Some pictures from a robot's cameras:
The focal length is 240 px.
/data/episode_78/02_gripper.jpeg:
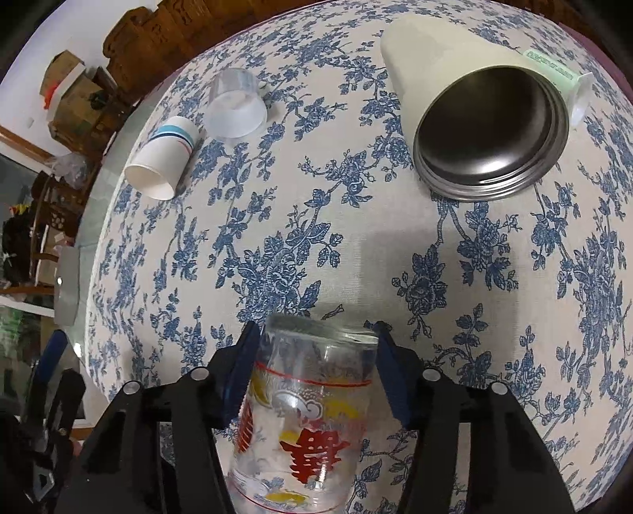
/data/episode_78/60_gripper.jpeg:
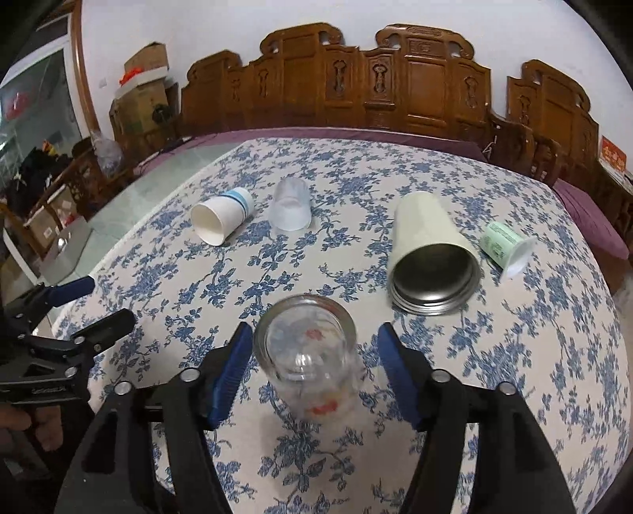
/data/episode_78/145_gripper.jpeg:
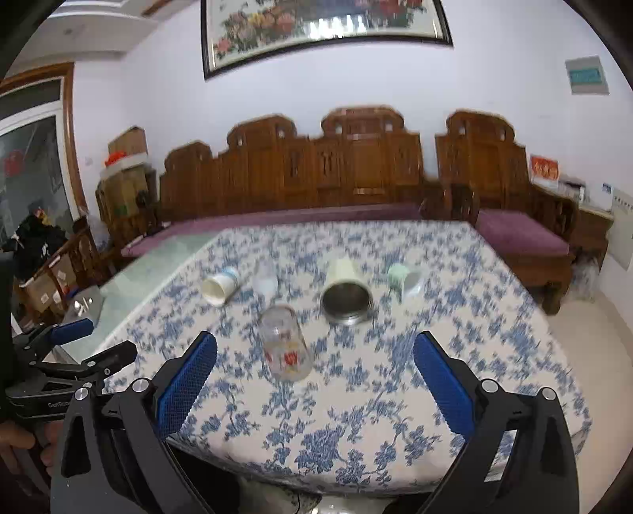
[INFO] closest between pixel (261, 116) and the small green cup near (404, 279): small green cup near (404, 279)
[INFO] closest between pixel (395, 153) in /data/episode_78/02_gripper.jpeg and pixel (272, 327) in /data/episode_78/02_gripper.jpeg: pixel (272, 327) in /data/episode_78/02_gripper.jpeg
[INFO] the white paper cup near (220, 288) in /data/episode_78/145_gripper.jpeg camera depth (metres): 0.505
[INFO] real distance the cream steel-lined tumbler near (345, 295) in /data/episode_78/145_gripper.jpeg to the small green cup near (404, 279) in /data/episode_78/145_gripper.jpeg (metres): 0.120
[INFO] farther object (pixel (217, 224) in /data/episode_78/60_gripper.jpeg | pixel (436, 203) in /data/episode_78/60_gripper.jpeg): pixel (217, 224) in /data/episode_78/60_gripper.jpeg
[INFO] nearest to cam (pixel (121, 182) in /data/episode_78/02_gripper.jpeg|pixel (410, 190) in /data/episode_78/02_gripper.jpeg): pixel (410, 190) in /data/episode_78/02_gripper.jpeg
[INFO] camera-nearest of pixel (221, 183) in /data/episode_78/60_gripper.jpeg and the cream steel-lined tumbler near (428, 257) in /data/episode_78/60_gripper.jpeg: cream steel-lined tumbler near (428, 257) in /data/episode_78/60_gripper.jpeg
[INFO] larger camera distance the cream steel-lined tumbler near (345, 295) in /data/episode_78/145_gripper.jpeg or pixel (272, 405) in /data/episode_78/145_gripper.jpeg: cream steel-lined tumbler near (345, 295) in /data/episode_78/145_gripper.jpeg
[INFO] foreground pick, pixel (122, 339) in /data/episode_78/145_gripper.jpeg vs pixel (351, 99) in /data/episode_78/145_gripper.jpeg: pixel (122, 339) in /data/episode_78/145_gripper.jpeg
